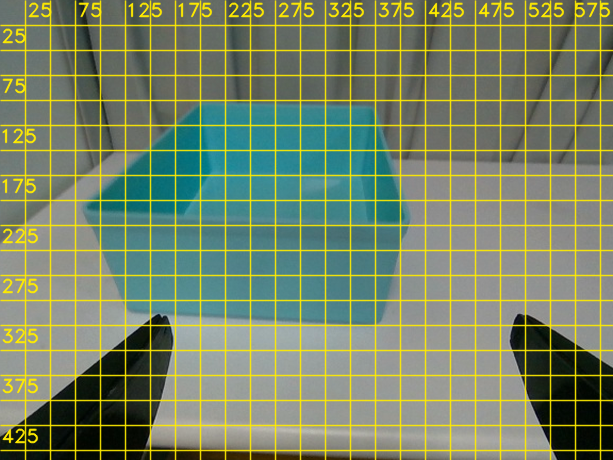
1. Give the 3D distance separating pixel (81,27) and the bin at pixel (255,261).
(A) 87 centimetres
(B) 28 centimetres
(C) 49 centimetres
(C) 49 centimetres
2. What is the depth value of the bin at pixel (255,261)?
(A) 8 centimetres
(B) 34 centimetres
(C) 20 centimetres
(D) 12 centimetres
(B) 34 centimetres
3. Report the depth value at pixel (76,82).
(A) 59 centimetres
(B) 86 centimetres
(A) 59 centimetres
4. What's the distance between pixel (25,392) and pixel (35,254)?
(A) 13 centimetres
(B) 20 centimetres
(B) 20 centimetres
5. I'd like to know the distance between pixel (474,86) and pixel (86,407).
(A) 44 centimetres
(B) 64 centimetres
(B) 64 centimetres
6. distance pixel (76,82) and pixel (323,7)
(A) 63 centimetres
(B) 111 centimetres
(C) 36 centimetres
(C) 36 centimetres
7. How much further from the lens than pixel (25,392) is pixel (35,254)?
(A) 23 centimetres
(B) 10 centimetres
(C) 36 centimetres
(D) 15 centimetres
(D) 15 centimetres
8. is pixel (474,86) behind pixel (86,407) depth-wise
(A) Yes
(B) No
(A) Yes
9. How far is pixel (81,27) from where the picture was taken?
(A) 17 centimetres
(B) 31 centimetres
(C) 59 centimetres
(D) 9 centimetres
(C) 59 centimetres
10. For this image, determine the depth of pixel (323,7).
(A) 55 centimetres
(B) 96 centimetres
(A) 55 centimetres
